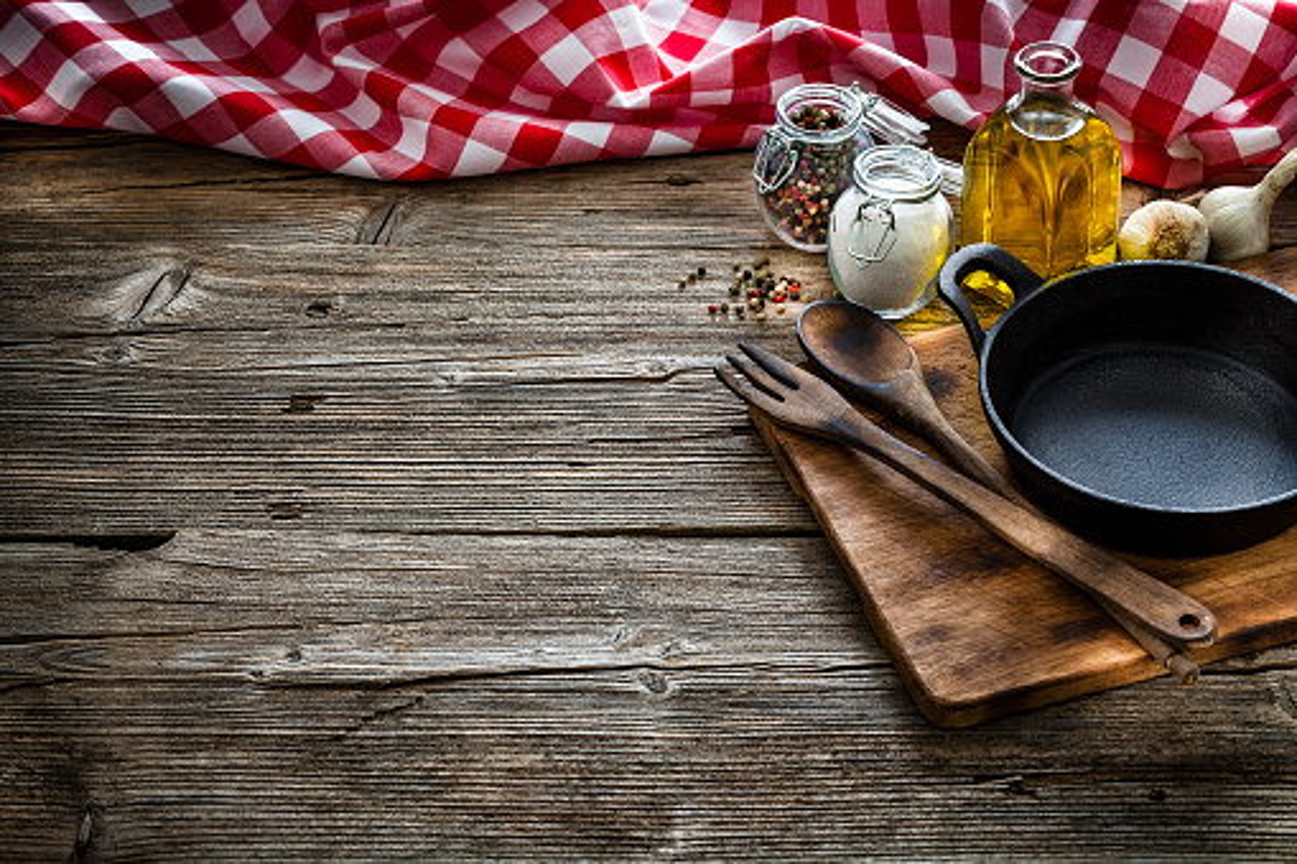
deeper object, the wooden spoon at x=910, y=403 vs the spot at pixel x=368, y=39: The spot at pixel x=368, y=39.
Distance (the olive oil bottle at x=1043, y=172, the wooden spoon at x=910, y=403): 163 millimeters.
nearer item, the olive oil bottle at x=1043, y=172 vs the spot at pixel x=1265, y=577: The spot at pixel x=1265, y=577.
